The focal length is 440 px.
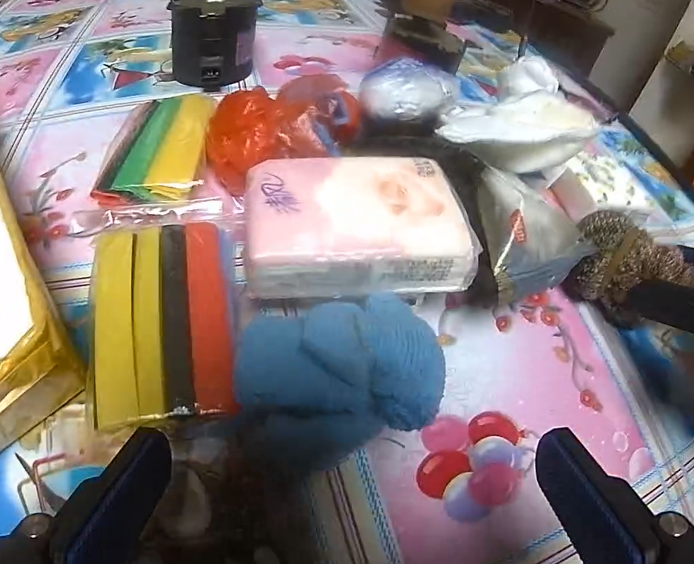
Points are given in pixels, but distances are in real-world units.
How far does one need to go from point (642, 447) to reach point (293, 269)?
17.2cm

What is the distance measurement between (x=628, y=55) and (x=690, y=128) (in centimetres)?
48.5

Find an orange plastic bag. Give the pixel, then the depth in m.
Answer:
(256, 138), 0.174 m

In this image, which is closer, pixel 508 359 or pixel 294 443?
pixel 294 443

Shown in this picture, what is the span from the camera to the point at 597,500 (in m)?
0.072

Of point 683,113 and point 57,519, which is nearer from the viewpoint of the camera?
point 57,519

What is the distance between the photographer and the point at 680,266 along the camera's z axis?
169mm

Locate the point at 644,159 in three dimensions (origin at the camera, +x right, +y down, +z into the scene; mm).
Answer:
(291, -125, 342)

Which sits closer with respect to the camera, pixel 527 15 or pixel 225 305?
pixel 225 305

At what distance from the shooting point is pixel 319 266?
134 millimetres

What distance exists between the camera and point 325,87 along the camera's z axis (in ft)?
0.597

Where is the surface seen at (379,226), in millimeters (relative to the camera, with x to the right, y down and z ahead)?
(11, -18, 141)

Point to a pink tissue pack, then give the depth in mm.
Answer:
(355, 230), 139 mm

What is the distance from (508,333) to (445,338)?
32 millimetres

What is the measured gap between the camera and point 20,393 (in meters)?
0.097

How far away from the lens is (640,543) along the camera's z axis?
5.5 cm

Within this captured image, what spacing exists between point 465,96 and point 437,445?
294 millimetres

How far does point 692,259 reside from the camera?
195 mm

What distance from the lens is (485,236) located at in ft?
0.507
